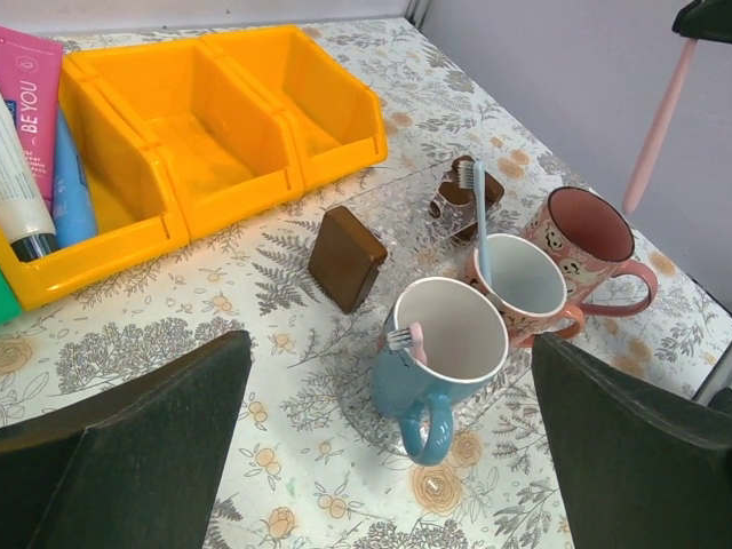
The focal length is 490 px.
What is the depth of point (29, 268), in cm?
31.6
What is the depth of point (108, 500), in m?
0.078
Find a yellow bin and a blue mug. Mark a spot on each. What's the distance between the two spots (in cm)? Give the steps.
Yellow bin: pixel (206, 125), depth ≈ 51.4 cm
Blue mug: pixel (415, 386), depth ≈ 31.5 cm
Offset across the image ≈ 31.4 cm
Depth offset = 51.4 - 31.5 = 19.9 cm
Total distance = sqrt(offset across the image^2 + depth offset^2) = sqrt(31.4^2 + 19.9^2) = 37.2 cm
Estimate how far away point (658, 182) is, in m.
0.719
